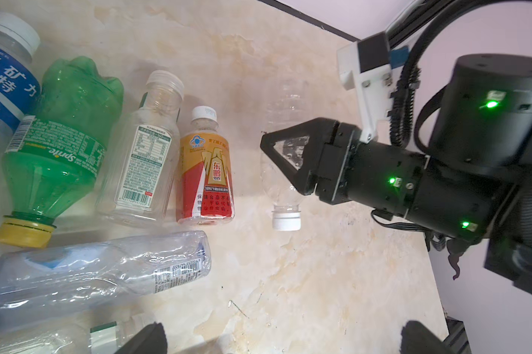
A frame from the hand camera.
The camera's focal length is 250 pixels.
If you cropped rows off the bottom of the photo one at a time, which of the blue-labelled bottle at (43, 284) or the green bottle at (58, 144) would disappear first? Return JSON.
=> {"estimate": "the blue-labelled bottle"}
If the image were flipped top to bottom before planning, on which side, left or right, would the blue-labelled bottle at (43, 284) appear? Return JSON.
=> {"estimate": "left"}
